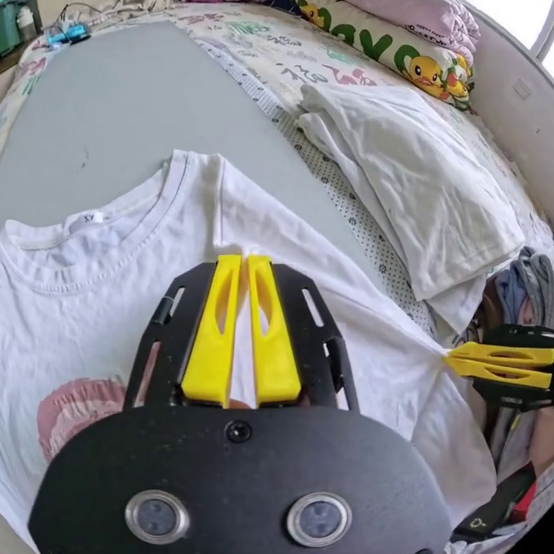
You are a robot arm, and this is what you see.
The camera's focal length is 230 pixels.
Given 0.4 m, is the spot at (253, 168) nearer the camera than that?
yes

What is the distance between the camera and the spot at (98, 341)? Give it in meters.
0.172 m

